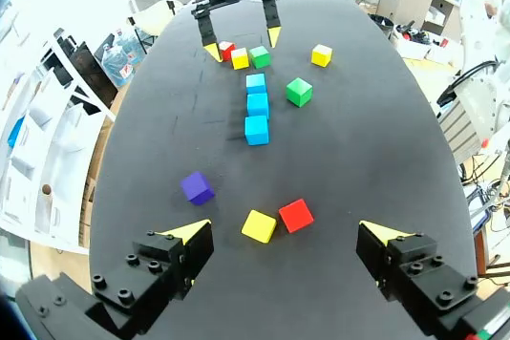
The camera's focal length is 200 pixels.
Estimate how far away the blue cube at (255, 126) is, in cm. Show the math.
Physical size: about 4.1 cm
Endpoints: (255, 116), (257, 144)
Size in the image = sqrt((257 - 255)^2 + (144 - 116)^2) = 28 px
Depth = focal length * physical size / size in the image = 200 * 4.1 / 28 = 29.3 cm
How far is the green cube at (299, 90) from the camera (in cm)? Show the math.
Physical size: about 4.0 cm
Endpoints: (290, 101), (307, 83)
Size in the image = sqrt((307 - 290)^2 + (101 - 83)^2) = 25 px
Depth = focal length * physical size / size in the image = 200 * 4.0 / 25 = 32.0 cm
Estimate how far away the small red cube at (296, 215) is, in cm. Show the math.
Physical size: about 3.1 cm
Endpoints: (283, 222), (308, 209)
Size in the image = sqrt((308 - 283)^2 + (222 - 209)^2) = 28 px
Depth = focal length * physical size / size in the image = 200 * 3.1 / 28 = 22.1 cm
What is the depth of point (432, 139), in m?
0.29
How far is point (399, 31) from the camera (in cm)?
145.6
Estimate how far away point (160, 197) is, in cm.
25.7
